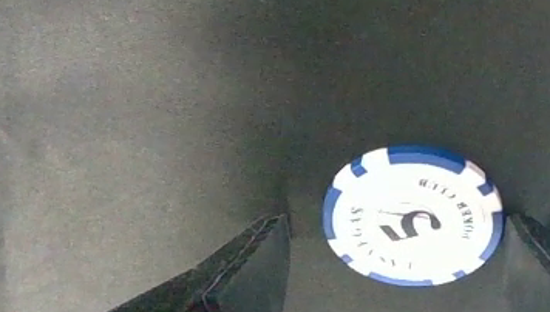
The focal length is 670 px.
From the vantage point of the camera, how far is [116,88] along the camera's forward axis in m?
0.141

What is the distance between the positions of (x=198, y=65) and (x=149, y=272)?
64 mm

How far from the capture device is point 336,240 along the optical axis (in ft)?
0.503

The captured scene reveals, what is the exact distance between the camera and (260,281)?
0.437ft

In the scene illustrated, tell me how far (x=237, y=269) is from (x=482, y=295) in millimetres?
73

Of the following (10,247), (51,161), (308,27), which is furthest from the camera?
(10,247)

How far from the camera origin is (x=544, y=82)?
0.395ft

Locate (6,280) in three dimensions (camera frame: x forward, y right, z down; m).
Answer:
(0.187, -0.067, 0.032)

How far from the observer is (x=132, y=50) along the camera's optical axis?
0.443 feet

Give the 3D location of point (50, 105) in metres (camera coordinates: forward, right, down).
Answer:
(0.147, -0.045, -0.010)

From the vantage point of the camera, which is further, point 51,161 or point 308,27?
point 51,161

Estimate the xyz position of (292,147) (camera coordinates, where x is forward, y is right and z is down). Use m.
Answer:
(0.142, 0.004, -0.002)

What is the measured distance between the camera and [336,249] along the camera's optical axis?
0.508ft

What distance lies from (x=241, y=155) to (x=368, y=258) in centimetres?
3.8

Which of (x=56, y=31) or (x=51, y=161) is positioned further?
(x=51, y=161)

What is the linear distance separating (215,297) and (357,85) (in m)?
0.050

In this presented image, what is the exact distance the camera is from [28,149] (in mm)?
156

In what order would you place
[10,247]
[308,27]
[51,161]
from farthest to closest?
[10,247], [51,161], [308,27]

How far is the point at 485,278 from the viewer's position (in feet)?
0.511

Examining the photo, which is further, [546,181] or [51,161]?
[51,161]

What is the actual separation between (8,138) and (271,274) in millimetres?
63

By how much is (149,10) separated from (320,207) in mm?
55

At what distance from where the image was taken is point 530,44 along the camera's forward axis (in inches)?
4.57
